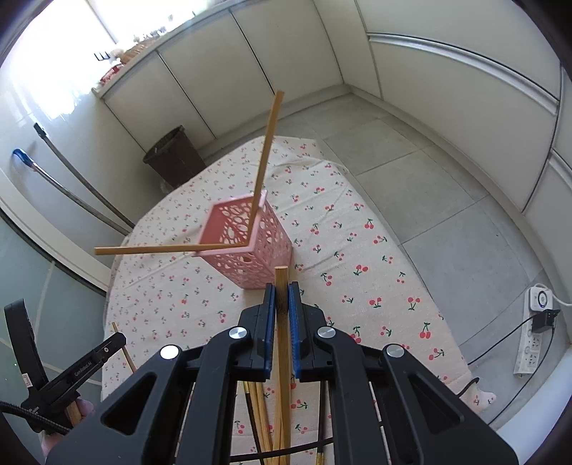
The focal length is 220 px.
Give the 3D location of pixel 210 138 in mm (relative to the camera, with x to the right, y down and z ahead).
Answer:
(-402, -552, 1107)

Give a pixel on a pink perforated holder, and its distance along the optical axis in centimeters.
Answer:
(257,250), 21.0 centimeters

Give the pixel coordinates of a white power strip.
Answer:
(536, 332)

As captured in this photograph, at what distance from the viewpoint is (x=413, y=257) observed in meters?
0.470

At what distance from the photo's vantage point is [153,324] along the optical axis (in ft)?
1.051

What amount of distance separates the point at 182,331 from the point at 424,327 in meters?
0.323

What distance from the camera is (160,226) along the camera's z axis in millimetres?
470

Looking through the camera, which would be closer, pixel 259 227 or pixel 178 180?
pixel 259 227

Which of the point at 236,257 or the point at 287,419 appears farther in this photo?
the point at 236,257

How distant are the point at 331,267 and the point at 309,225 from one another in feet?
0.251

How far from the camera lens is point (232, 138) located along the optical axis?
115.3cm

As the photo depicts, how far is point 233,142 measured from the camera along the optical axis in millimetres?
1170

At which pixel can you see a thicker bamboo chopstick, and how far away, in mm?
(282, 336), 117 mm

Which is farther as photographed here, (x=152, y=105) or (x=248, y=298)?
(x=152, y=105)

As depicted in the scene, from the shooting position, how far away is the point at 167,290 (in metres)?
0.351

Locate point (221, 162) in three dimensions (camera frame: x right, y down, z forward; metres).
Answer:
(-0.154, -0.187, 0.519)

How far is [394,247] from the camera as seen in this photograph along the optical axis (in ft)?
0.803

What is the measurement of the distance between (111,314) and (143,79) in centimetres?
106.9

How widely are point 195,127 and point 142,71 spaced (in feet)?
1.523

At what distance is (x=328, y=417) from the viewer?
0.163 m
